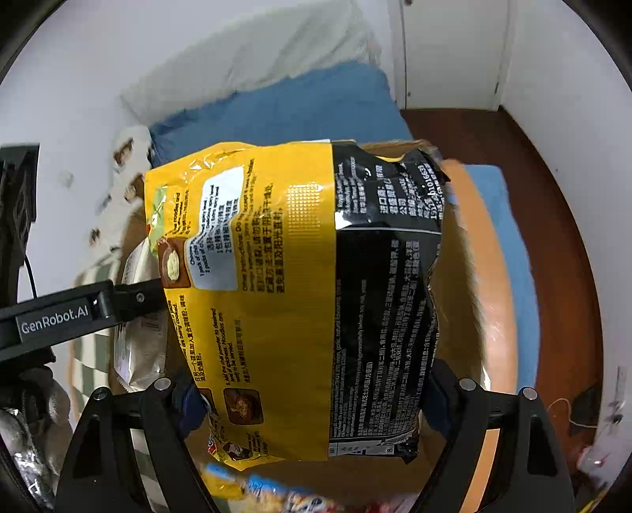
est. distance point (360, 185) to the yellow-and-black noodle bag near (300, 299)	4 cm
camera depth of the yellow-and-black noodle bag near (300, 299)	7 cm
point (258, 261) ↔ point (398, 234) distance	4 cm
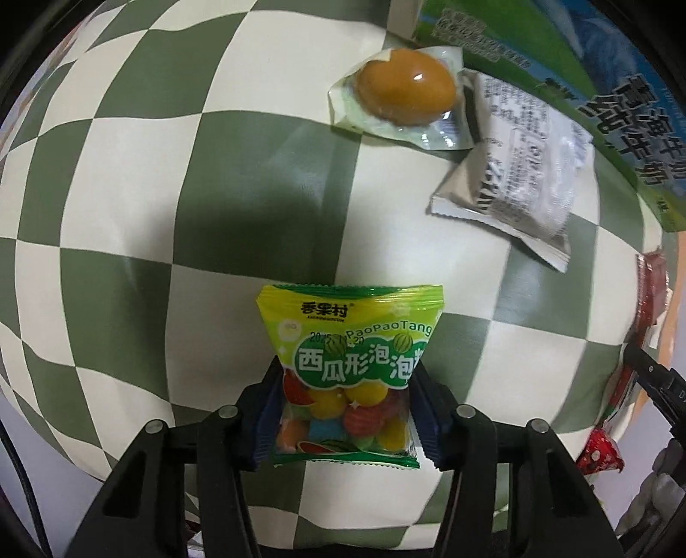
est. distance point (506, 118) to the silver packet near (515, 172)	3 cm
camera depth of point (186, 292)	11 cm
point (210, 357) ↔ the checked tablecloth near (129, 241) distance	8 cm
